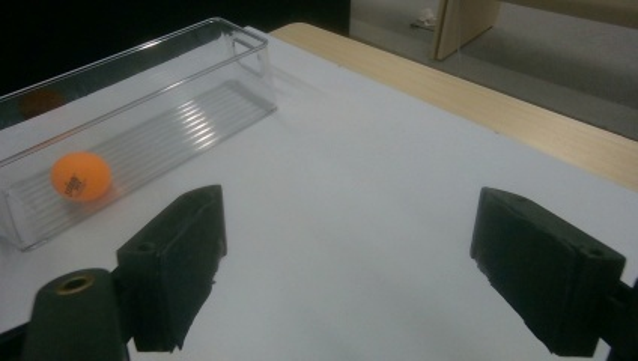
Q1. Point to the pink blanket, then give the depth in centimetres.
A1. I can't find the pink blanket in this picture.

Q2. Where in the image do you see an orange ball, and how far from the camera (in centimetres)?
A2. (80,176), 25.0 centimeters

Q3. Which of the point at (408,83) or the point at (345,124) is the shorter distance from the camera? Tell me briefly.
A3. The point at (345,124), by the look of it.

